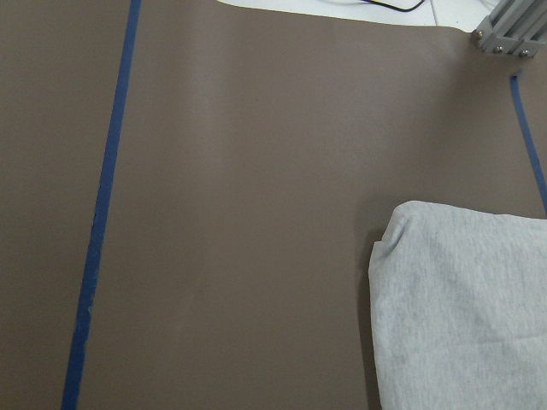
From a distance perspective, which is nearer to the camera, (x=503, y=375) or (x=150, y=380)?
(x=150, y=380)

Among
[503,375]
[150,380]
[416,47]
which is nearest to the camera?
[150,380]

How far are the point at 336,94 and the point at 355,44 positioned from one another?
7.0 centimetres

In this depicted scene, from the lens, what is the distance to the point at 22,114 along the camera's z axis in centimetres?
32.4

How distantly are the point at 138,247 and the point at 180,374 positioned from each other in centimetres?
9.6

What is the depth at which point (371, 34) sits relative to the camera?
1.369 feet

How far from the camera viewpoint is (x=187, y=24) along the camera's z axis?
38.5cm

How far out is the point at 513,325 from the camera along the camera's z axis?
317 mm

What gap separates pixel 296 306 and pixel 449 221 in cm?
14.3

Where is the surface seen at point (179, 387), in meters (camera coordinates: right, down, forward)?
(-0.063, 0.121, 0.266)

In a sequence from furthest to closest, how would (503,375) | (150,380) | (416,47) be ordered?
(416,47) > (503,375) > (150,380)

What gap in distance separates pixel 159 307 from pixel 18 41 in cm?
27.1

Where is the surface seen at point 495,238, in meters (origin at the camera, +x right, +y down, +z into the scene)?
(0.185, 0.026, 0.331)

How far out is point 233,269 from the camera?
11.86 inches

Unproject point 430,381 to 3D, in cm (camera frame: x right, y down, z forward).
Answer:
(11.2, 12.5, 28.5)

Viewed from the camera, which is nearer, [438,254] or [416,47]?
[438,254]

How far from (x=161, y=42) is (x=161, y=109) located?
0.08 m

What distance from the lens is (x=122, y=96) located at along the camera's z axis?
34.4 cm

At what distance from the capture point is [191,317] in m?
0.28

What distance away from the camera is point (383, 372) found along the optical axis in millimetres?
283

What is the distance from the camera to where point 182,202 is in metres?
0.32

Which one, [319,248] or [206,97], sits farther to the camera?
[206,97]

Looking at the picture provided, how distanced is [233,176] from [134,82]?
125 mm
